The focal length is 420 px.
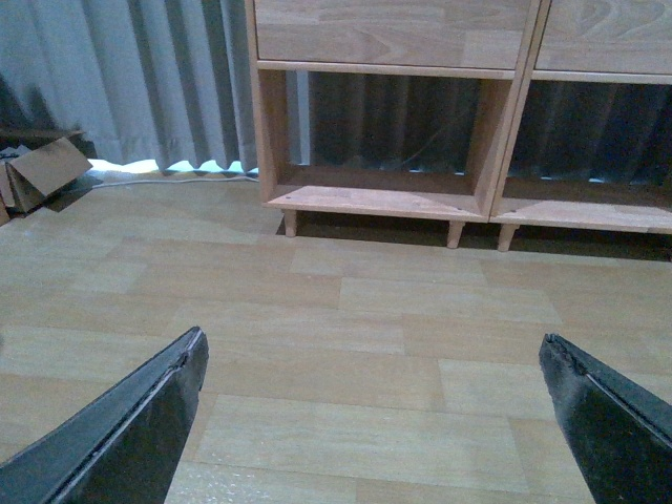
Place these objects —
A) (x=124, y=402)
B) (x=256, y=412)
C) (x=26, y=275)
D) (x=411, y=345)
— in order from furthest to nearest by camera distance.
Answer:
(x=26, y=275)
(x=411, y=345)
(x=256, y=412)
(x=124, y=402)

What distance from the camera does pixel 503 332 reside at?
0.88m

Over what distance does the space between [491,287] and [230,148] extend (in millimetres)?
970

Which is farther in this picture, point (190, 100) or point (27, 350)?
point (190, 100)

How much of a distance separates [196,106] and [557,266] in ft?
3.92

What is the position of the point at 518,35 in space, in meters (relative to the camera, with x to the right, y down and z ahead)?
(0.386, -0.469, 0.875)

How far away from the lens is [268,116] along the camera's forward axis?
108.4cm

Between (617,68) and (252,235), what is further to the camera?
(252,235)

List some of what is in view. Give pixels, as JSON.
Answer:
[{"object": "cardboard box", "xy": [42, 167]}]

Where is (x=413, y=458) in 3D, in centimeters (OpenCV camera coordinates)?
(12.1, 31.2, 64.8)

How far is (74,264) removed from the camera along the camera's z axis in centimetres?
104.7

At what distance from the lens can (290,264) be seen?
42.00 inches

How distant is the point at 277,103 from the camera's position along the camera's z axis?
3.747 ft

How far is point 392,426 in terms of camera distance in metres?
0.69

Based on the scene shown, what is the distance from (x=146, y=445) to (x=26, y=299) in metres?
1.08

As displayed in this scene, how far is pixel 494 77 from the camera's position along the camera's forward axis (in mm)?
931

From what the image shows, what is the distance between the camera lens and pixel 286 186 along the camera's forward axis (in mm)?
1228

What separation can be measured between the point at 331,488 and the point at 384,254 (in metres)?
0.62
